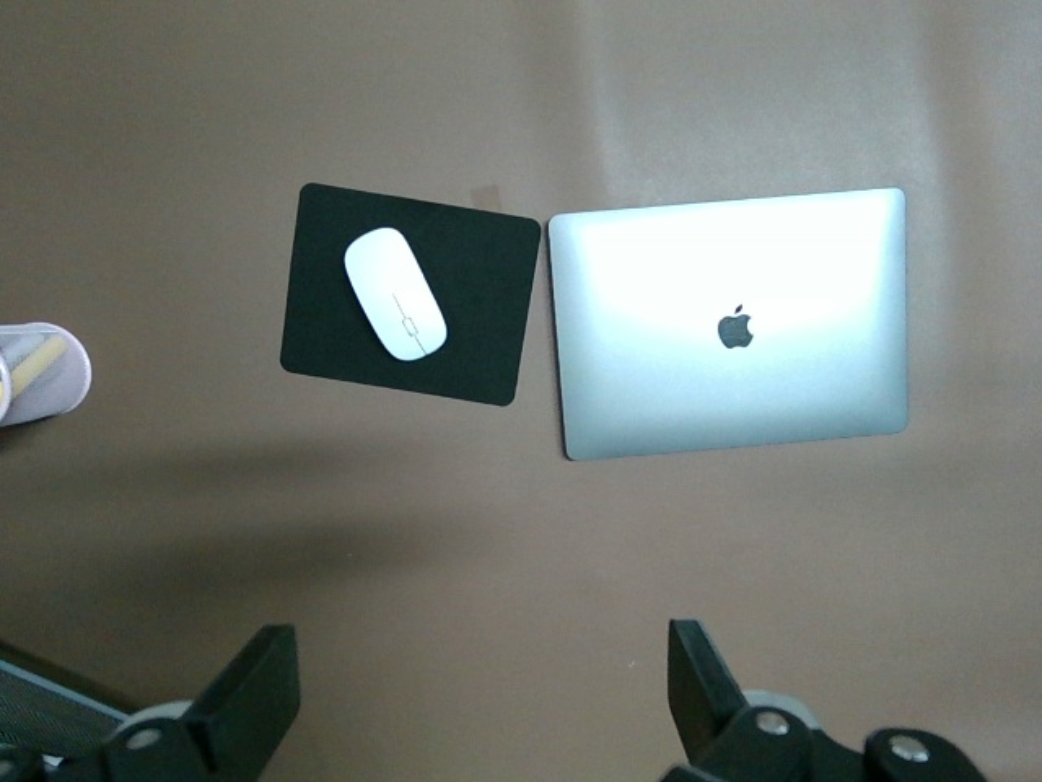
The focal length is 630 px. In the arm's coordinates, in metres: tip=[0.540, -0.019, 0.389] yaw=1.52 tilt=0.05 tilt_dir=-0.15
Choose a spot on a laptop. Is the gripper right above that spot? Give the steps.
Laptop: at (728, 325)
Where the gripper would land: (517, 407)
Offset right in the picture ≈ 0.183 m
Offset up in the picture ≈ 0.068 m
Picture right, in the arm's axes = (cos(yaw), sin(yaw)) = (cos(1.52), sin(1.52)) = (0.051, 0.999)
Picture up, in the arm's axes = (-sin(yaw), cos(yaw)) = (-0.999, 0.051)
Move = offset right × picture right + offset up × picture up = 0.183 × (0.051, 0.999) + 0.068 × (-0.999, 0.051) = (-0.059, 0.186) m
Target = tip + move = (0.540, -0.019) + (-0.059, 0.186) = (0.481, 0.167) m
Distance to move = √((-0.059)² + 0.186²) = 0.195 m
Lined up (within 0.02 m)? 0.195 ≥ 0.02, so no
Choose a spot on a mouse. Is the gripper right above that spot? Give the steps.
Mouse: at (385, 276)
Where the gripper would land: (517, 407)
Offset right in the picture ≈ -0.105 m
Offset up in the picture ≈ 0.115 m
Picture right, in the arm's axes = (cos(yaw), sin(yaw)) = (cos(1.52), sin(1.52)) = (0.051, 0.999)
Picture up, in the arm's axes = (-sin(yaw), cos(yaw)) = (-0.999, 0.051)
Move = offset right × picture right + offset up × picture up = -0.105 × (0.051, 0.999) + 0.115 × (-0.999, 0.051) = (-0.120, -0.099) m
Target = tip + move = (0.540, -0.019) + (-0.120, -0.099) = (0.420, -0.118) m
Distance to move = √((-0.120)² + (-0.099)²) = 0.156 m
Lined up (within 0.02 m)? 0.156 ≥ 0.02, so no
